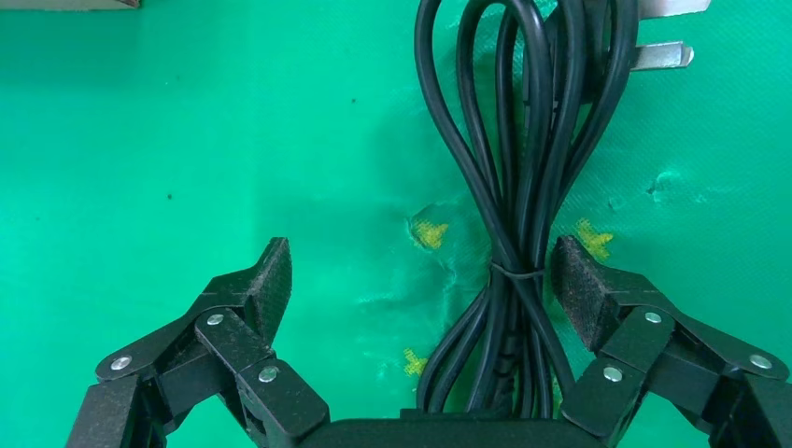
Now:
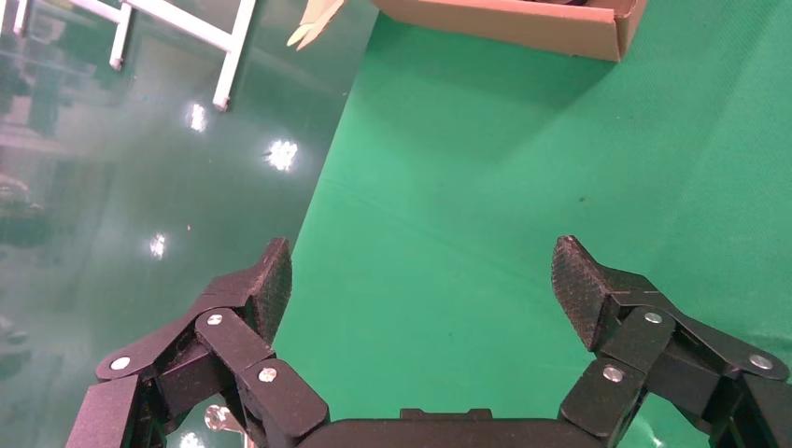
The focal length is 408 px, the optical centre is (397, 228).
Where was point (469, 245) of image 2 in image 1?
[96, 281]
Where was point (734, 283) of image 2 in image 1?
[329, 252]
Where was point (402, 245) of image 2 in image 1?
[36, 300]
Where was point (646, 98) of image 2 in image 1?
[182, 48]
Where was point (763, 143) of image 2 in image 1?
[298, 78]
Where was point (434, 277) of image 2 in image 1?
[81, 328]
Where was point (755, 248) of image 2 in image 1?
[332, 207]
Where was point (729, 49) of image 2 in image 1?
out of view
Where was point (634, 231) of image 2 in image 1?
[228, 218]
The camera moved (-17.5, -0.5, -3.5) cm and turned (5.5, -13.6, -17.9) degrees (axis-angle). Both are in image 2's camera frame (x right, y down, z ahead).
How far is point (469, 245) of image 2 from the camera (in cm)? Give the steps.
Same point in image 1: (96, 281)
Lens distortion: small
Without the rotation = (96, 281) rotated by (-5.5, 13.6, 17.9) degrees = (216, 241)
Parallax in x = 216 - 469 = -253 px
Pixels from centre = 216 - 397 = -181 px
Depth = (focal length · move right - pixels from centre · move ahead) / parallax = (408 · (-17.5) - (-181) · (-3.5)) / (-253) = (-7140 - 633.5) / (-253) = -7773.5 / (-253) = 30.7 cm
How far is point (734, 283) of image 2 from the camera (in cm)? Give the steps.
Same point in image 1: (329, 252)
Lens distortion: small
Without the rotation = (329, 252) rotated by (-5.5, 13.6, 17.9) degrees = (415, 284)
Parallax in x = 415 - 734 = -319 px
Pixels from centre = 415 - 397 = 18 px
Depth = (focal length · move right - pixels from centre · move ahead) / parallax = (408 · (-17.5) - 18 · (-3.5)) / (-319) = (-7140 - (-63)) / (-319) = -7077 / (-319) = 22.2 cm
